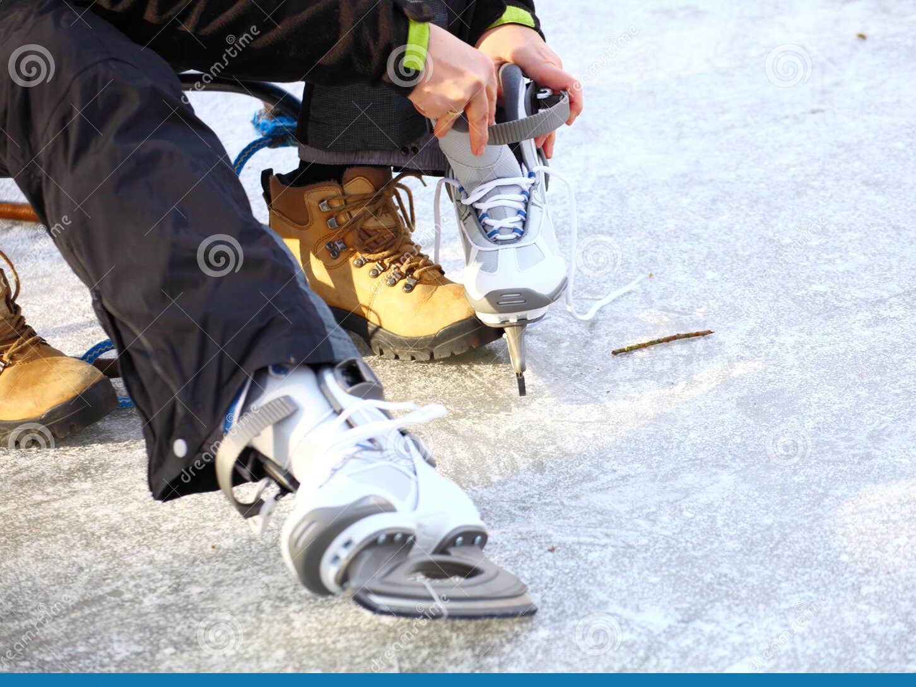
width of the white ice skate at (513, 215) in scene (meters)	0.13
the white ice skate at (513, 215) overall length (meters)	0.30
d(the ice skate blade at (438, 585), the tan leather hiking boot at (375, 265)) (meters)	0.46
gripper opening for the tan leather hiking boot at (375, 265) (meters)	0.11
